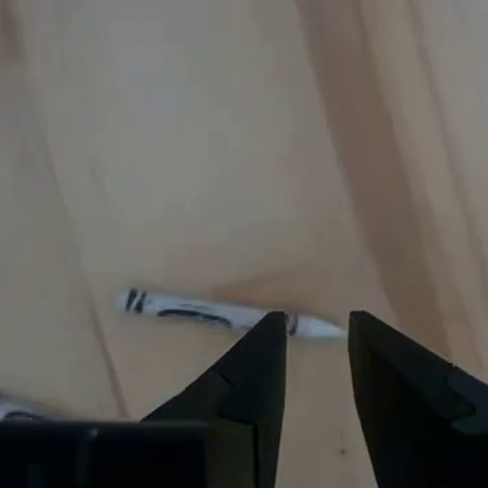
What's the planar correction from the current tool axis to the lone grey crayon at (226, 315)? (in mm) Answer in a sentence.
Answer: The alignment correction needed for the lone grey crayon at (226, 315) in the gripper's frame is 32 millimetres to the left and 34 millimetres down.
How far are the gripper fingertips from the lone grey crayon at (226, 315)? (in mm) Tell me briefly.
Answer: Around 81 millimetres to the lone grey crayon at (226, 315).
